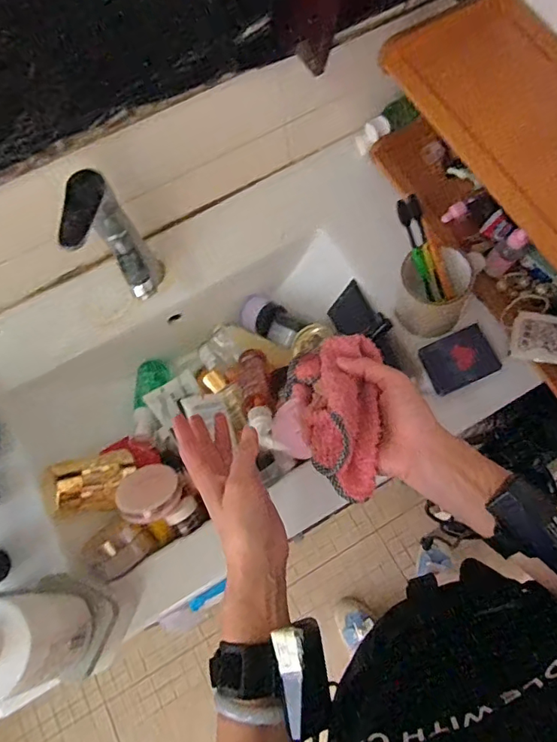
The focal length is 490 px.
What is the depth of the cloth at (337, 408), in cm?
43.4
